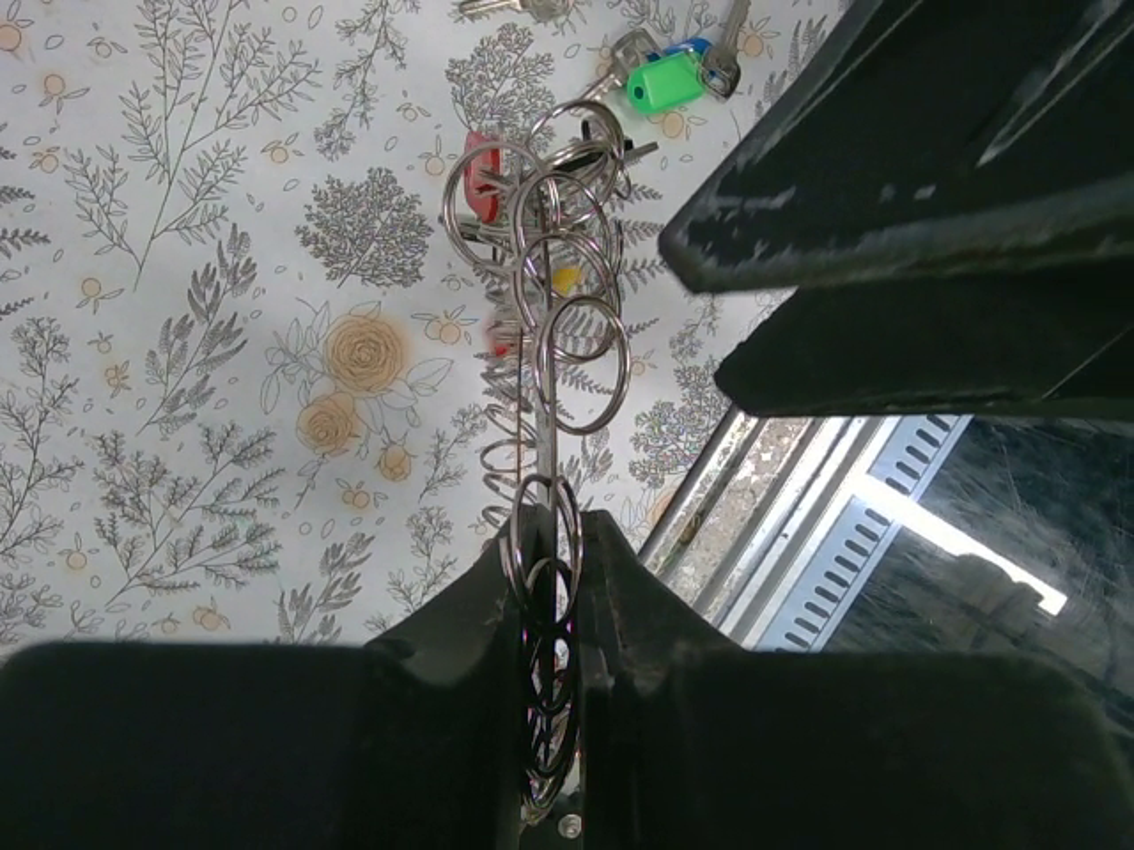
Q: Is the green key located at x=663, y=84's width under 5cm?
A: yes
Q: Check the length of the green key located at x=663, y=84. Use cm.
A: 3.6cm
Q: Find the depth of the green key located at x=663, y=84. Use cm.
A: 33.1cm
